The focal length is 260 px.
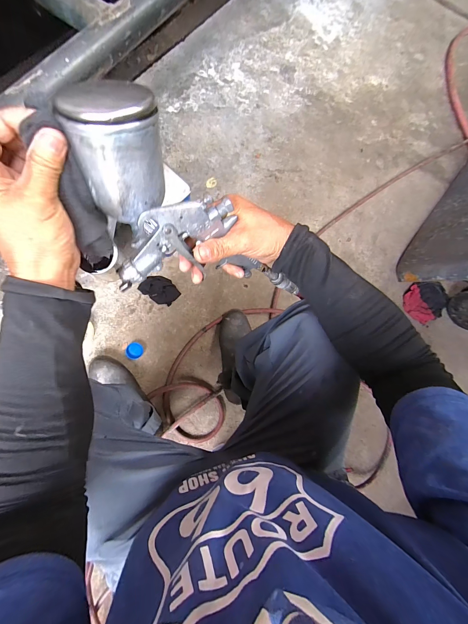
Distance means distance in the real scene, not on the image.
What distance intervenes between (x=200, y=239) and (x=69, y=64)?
0.32 metres

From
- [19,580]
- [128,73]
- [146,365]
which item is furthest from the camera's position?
[128,73]

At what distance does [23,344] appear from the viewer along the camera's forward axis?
0.23 meters

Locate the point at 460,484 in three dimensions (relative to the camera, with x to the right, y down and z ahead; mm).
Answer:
(159, 121, 185)

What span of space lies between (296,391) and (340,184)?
757 mm

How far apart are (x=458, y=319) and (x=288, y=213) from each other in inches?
25.03

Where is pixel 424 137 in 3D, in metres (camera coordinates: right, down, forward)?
(0.653, -0.597, 0.904)

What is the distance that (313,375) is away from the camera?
0.36m

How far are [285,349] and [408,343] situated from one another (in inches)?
6.07

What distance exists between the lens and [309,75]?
0.89 m

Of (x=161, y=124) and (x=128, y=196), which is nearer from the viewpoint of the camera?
(x=128, y=196)

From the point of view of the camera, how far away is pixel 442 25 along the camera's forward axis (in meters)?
0.96

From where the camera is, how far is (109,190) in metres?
0.24

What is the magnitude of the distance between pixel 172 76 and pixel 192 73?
66mm

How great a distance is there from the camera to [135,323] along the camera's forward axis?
73.8cm

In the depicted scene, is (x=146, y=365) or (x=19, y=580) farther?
(x=146, y=365)

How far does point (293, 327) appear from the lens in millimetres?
378

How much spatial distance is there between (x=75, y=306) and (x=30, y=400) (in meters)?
0.09

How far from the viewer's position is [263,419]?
0.40 m

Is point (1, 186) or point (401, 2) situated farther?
point (401, 2)

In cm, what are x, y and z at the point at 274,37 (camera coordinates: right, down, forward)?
(13.5, -92.5, 89.1)

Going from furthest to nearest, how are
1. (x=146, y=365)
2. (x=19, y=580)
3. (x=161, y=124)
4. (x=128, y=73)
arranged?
(x=128, y=73)
(x=161, y=124)
(x=146, y=365)
(x=19, y=580)

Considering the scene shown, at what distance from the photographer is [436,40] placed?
951mm
